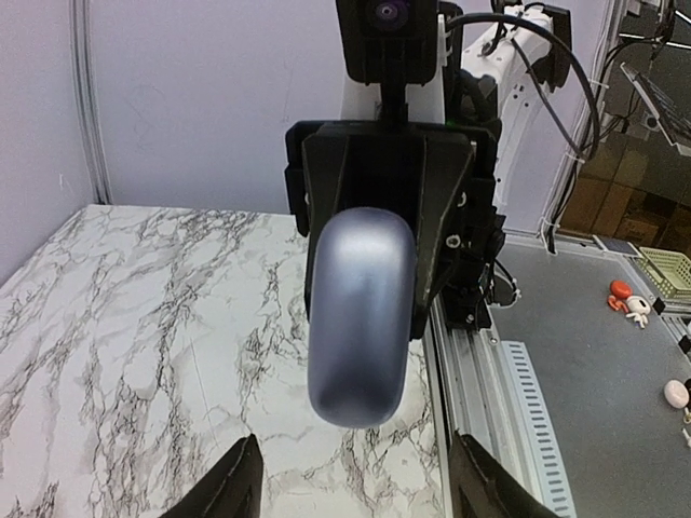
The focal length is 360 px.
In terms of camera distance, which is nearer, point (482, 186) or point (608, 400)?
point (482, 186)

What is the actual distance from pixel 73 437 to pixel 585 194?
2981 mm

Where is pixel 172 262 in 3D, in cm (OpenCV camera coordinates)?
(-28.7, -0.6, 53.5)

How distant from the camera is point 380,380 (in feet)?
0.28

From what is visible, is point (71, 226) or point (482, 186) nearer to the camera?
point (482, 186)

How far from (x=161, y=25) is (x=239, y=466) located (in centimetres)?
75.4

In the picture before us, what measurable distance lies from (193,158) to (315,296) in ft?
2.33

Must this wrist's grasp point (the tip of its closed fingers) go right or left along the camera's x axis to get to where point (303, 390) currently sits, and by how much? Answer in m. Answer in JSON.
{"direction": "left", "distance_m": 0.054}

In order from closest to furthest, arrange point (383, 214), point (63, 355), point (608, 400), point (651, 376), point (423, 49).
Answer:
point (383, 214) → point (423, 49) → point (63, 355) → point (608, 400) → point (651, 376)

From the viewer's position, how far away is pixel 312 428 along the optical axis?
1.133 feet

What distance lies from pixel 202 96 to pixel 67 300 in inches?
17.32

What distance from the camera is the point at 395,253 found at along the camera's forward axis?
0.09 meters

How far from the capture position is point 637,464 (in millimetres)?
309

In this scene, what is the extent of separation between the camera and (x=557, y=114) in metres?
0.59

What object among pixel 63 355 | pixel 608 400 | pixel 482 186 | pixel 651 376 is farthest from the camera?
pixel 651 376

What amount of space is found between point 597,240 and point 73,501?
1.07m

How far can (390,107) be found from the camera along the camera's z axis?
156mm

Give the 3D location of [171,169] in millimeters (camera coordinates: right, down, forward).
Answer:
(-387, -206, 697)

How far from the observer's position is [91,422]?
0.30 m

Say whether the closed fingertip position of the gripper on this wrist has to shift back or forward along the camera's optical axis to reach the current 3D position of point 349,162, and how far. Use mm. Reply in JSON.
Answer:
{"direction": "forward", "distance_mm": 50}

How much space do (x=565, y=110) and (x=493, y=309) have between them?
1.374 feet

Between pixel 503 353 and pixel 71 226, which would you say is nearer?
pixel 503 353

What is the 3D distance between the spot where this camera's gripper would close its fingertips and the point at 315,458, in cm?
26.5

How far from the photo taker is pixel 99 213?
2.099 feet

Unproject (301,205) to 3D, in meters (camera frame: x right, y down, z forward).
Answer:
(-0.026, -0.031, 0.184)

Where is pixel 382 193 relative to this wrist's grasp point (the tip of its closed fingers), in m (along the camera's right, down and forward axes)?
(0.013, -0.087, 0.074)

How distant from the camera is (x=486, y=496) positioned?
0.206 feet
